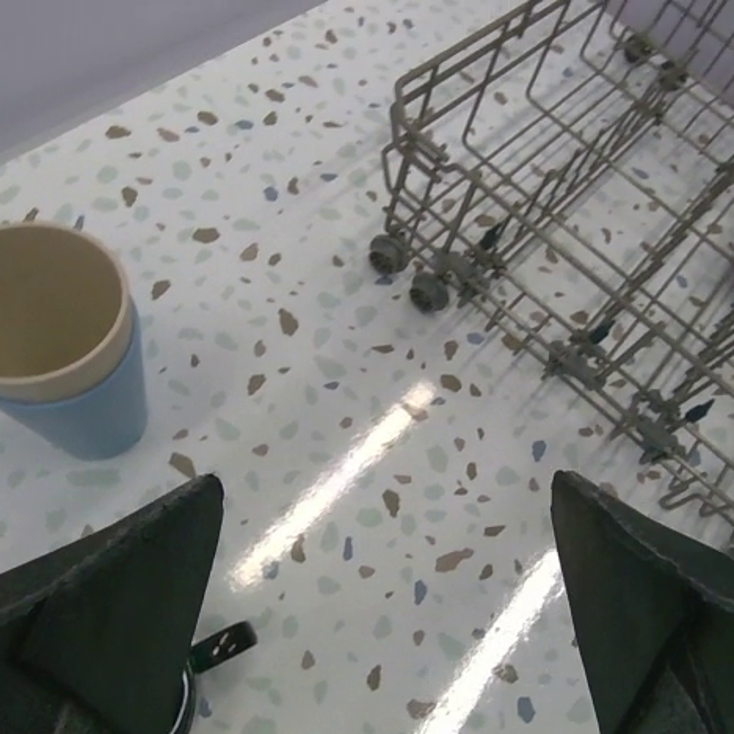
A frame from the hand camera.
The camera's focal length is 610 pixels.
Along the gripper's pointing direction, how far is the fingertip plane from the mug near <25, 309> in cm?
16.9cm
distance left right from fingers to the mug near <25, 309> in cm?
20.5cm left
